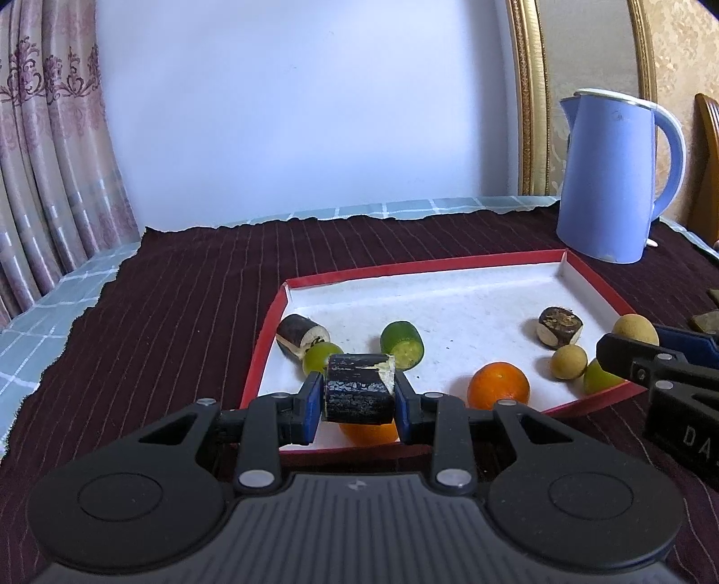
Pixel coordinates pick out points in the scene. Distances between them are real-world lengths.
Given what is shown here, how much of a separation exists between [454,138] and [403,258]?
20.61 inches

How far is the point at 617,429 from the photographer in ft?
0.578

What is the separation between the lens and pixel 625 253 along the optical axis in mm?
356

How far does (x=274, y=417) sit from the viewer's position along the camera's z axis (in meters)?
0.088

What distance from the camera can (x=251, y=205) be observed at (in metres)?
0.934

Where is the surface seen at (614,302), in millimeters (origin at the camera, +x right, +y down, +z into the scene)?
(248, 3, 254)

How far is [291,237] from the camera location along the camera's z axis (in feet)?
1.731

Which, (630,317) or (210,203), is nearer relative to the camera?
(630,317)

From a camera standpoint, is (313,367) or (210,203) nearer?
(313,367)

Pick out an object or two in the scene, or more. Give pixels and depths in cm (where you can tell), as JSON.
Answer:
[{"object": "dark striped cloth", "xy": [180, 315], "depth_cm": 37.1}, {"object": "green grape", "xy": [320, 356]}, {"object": "red tray", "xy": [584, 265], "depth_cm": 29.9}]

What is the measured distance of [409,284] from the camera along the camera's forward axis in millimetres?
341

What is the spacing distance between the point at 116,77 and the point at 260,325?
1.095m

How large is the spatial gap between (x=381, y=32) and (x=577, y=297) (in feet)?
2.458

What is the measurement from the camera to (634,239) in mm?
348

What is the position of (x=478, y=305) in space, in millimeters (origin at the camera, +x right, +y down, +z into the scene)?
(120, 7, 319)

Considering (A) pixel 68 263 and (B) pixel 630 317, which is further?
(A) pixel 68 263

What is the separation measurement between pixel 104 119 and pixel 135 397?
1100 mm

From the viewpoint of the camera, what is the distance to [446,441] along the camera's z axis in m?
0.074
